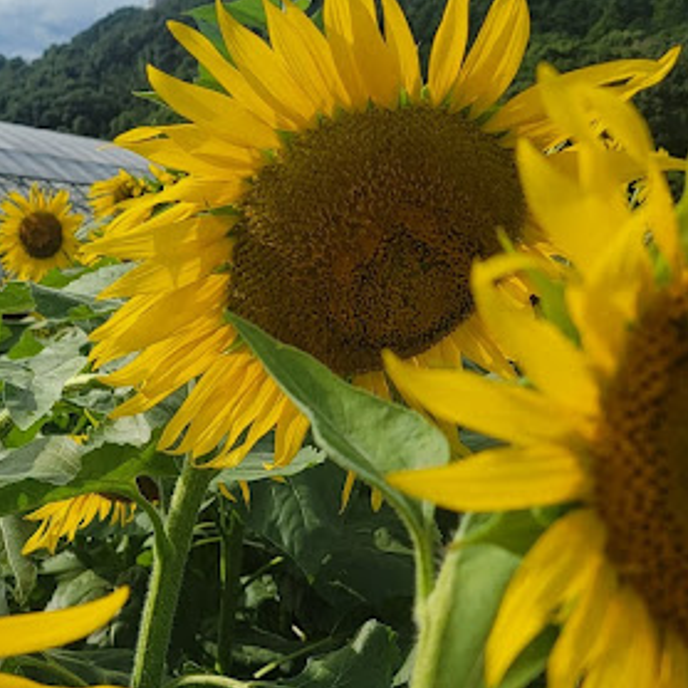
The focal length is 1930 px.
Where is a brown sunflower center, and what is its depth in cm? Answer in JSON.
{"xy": [372, 233], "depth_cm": 98.7}
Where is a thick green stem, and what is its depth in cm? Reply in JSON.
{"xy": [159, 614], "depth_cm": 104.8}
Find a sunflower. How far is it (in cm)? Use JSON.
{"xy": [325, 201], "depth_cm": 99.7}
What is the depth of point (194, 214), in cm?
103.9
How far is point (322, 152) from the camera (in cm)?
100.4
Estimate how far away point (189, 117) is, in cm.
99.1
